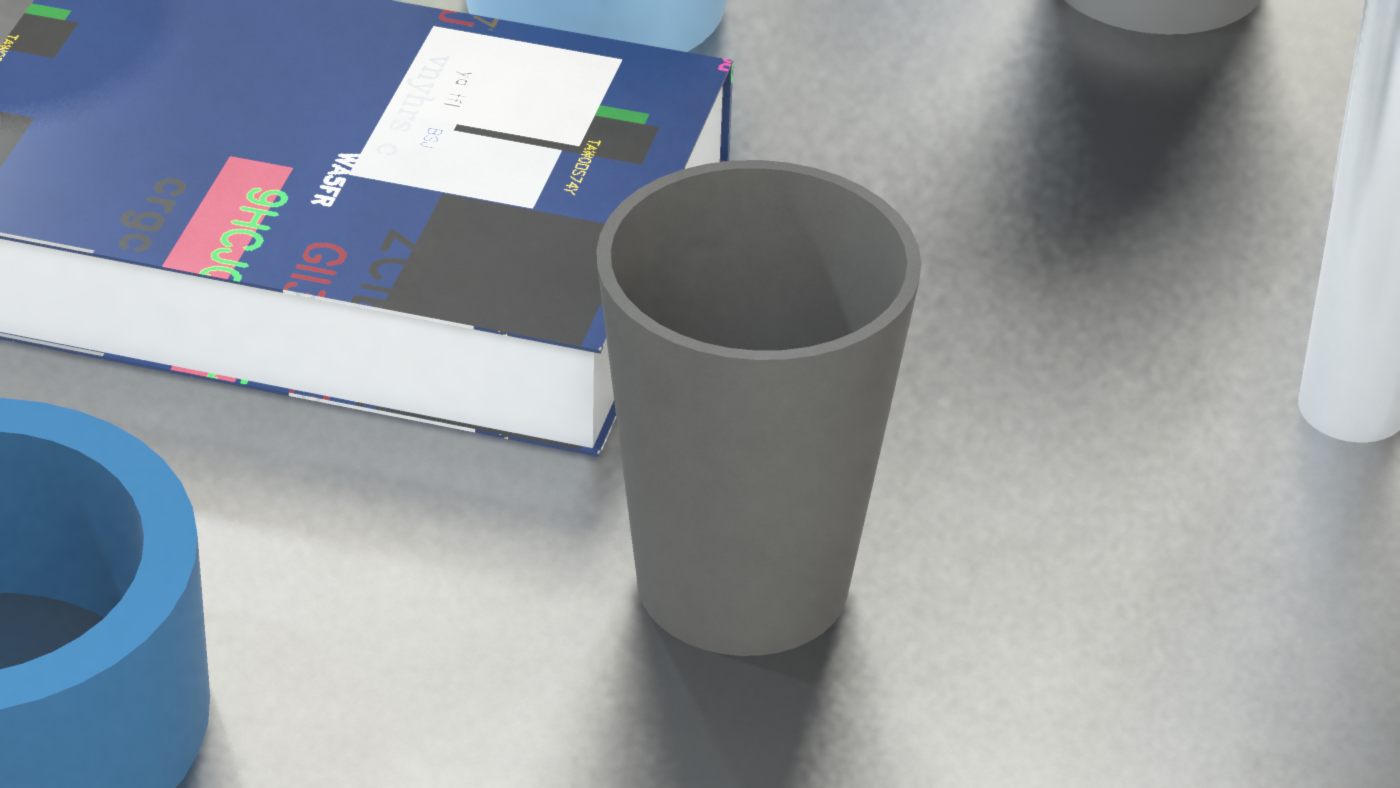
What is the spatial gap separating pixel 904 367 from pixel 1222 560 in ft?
0.32

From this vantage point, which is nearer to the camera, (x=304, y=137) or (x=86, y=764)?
(x=86, y=764)

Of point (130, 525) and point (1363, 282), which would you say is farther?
point (1363, 282)

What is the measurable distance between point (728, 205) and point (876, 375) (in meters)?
0.06

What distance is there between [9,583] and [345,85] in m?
0.17

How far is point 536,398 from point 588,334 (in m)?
0.02

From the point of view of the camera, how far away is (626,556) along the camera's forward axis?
33.38 inches

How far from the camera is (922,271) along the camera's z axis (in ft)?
3.06

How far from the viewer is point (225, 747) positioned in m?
0.80

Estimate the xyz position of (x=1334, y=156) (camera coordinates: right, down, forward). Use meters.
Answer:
(0.167, -0.063, 0.975)

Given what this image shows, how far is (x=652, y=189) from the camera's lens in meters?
0.80

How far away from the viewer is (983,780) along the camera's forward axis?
2.614 ft

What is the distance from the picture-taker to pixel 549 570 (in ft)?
2.77

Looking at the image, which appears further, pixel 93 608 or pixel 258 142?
pixel 258 142

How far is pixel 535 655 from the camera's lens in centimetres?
82.2

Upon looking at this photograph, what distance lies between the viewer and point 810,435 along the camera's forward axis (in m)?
0.78

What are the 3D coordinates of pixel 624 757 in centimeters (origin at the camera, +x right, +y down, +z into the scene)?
(-1.6, 7.8, 79.9)

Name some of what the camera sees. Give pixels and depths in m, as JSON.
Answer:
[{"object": "cup", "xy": [751, 425], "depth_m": 0.770}]
